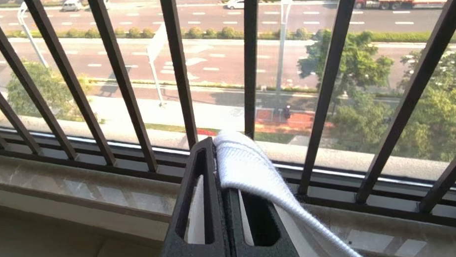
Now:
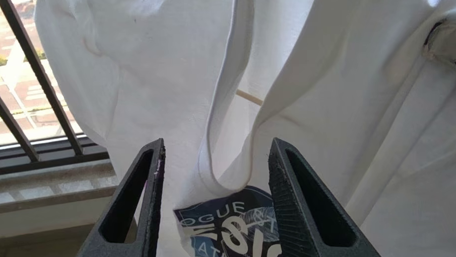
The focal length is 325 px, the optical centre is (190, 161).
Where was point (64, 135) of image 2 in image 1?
[185, 149]
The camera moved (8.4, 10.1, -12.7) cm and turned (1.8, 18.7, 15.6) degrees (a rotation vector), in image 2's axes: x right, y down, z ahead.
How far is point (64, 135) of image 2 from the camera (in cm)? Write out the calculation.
In image 1: (185, 149)
Lens distortion: small
With the camera's turn undone = (185, 149) rotated by (-1.8, -18.7, -15.6) degrees = (74, 176)
Shift in y = 176 - 135 = 41 px
Pixels from centre = 176 - 161 = 15 px
Depth = (focal length * move down - pixels from centre * move ahead) / shift = (325 * 10.1 - 15 * (-12.7)) / 41 = (3282.5 - (-190.5)) / 41 = 3473 / 41 = 84.7 cm
